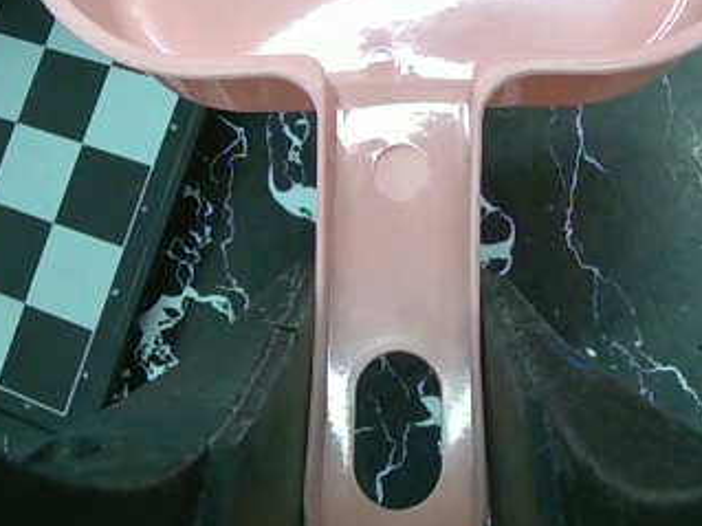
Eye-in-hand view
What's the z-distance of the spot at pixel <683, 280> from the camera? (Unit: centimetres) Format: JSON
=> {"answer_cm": 31.3}
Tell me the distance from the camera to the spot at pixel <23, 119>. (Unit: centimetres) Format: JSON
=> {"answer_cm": 38.1}
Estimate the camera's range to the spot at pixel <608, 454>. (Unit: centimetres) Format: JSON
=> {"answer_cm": 7.4}
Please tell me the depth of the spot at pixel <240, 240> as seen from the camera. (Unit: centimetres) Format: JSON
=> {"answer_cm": 36.8}
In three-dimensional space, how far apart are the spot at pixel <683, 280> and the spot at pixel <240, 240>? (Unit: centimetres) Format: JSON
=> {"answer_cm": 17.8}
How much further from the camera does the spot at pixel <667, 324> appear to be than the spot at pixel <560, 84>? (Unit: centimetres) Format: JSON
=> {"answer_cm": 17.4}
